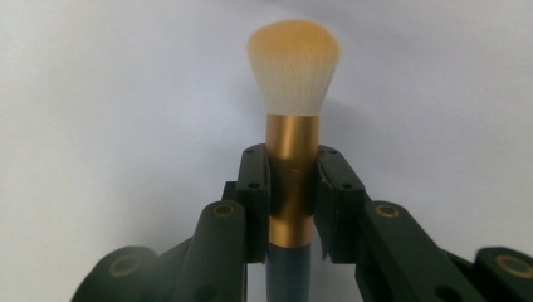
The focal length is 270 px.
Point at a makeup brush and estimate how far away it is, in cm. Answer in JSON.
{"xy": [293, 47], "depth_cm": 7.3}
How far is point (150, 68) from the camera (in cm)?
15.9
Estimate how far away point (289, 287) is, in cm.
8.9
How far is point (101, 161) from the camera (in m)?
0.16
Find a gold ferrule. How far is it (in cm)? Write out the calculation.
Location: (291, 145)
Edges: (286, 247), (293, 116)
Span in the image = √((293 - 286)² + (247 - 116)²) = 131 px
Actual span ≈ 4.1 cm
Depth = focal length × actual span / span in the image = 270 × 4.1 / 131 = 8.5 cm
